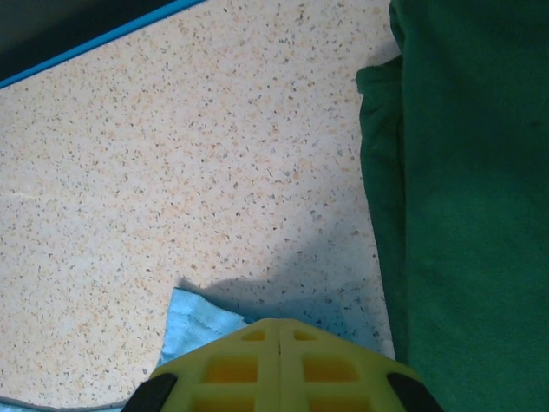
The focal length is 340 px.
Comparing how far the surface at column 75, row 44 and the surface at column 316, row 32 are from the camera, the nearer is the surface at column 316, row 32.
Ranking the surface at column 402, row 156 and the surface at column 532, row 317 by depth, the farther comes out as the surface at column 402, row 156.
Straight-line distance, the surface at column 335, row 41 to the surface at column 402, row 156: 8.4 centimeters.
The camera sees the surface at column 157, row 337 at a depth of 23.1 centimeters.
